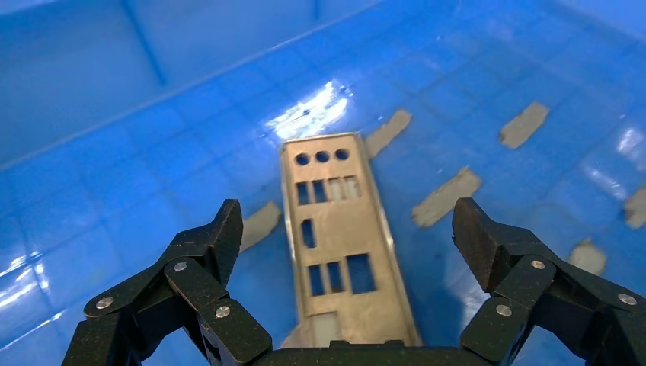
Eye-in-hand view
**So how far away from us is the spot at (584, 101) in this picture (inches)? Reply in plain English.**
Looks like 8.6 in.

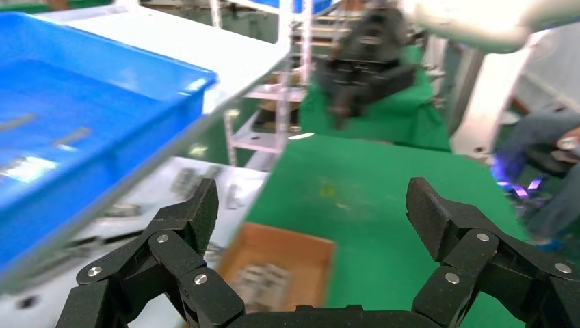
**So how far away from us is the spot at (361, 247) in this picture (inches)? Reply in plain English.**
Looks like 23.9 in.

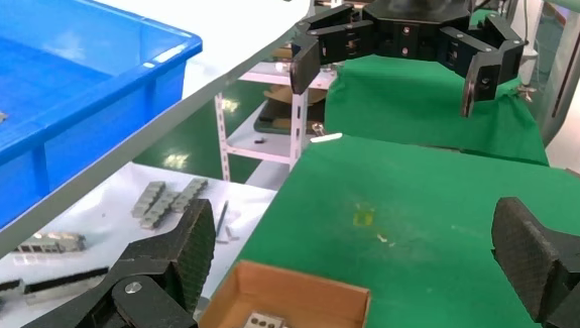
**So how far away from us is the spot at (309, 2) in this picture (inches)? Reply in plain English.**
Looks like 30.3 in.

